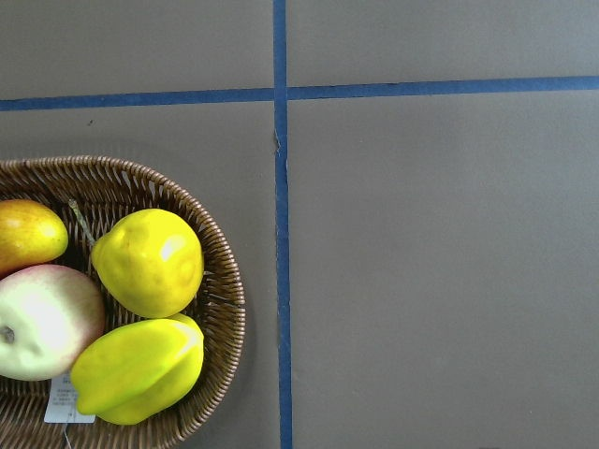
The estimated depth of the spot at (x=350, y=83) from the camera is 0.341 m.
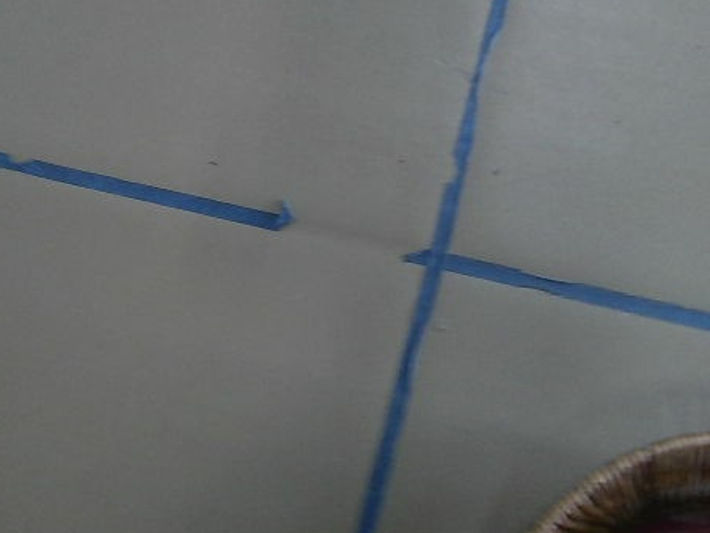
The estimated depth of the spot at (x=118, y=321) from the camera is 0.415 m.
